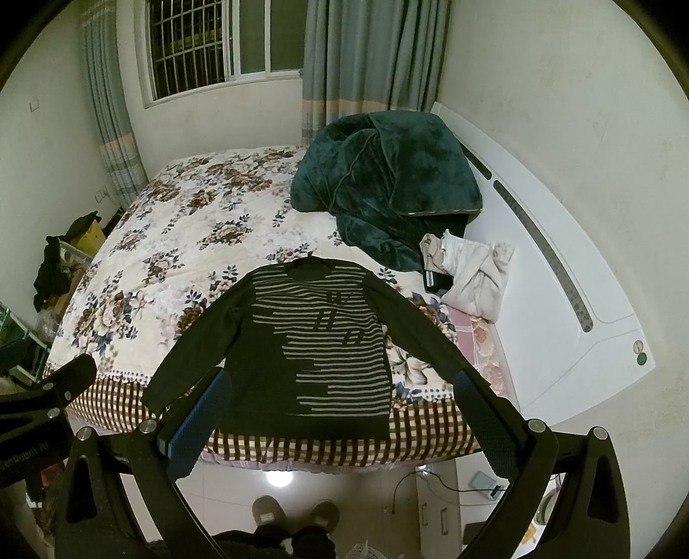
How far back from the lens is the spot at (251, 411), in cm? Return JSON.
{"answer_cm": 61.2}

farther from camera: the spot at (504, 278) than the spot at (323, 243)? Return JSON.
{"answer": false}

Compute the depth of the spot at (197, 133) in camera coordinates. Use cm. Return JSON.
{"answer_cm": 152.2}

